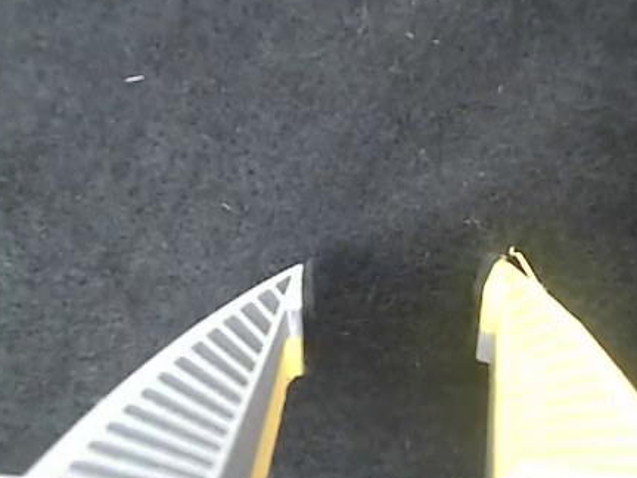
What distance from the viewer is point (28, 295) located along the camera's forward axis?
13.1 cm

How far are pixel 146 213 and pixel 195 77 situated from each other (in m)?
0.027

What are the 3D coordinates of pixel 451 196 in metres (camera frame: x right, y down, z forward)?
(0.025, -0.008, 0.124)

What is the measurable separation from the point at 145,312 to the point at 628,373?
9.5cm

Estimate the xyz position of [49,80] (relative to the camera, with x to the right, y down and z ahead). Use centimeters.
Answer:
(-4.9, -2.9, 12.1)

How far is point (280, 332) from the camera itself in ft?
0.356

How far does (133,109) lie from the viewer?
0.401 ft

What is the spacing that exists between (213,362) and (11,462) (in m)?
0.064

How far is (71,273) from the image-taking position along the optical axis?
0.426ft

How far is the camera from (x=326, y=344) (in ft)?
0.432

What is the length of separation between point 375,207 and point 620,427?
5.6cm

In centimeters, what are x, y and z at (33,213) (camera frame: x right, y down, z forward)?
(-5.3, -0.5, 12.7)

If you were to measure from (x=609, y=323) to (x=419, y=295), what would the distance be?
0.122 feet

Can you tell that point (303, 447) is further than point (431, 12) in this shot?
Yes

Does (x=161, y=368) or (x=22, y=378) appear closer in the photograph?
(x=161, y=368)

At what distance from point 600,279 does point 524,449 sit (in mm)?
55

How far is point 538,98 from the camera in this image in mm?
120

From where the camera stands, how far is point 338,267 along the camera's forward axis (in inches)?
5.04

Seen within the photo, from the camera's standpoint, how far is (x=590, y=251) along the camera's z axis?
126 mm

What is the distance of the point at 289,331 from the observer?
0.112 meters

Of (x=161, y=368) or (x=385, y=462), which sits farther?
(x=385, y=462)
